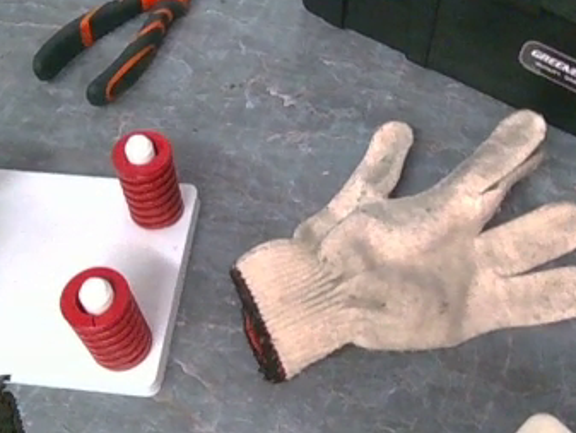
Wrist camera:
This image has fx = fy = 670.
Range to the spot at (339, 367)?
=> Somewhere near 35.1 cm.
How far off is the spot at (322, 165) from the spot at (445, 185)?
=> I get 8.0 cm.
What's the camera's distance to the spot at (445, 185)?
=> Roughly 38.2 cm from the viewpoint.
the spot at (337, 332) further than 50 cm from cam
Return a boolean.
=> False
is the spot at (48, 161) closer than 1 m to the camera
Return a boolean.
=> True
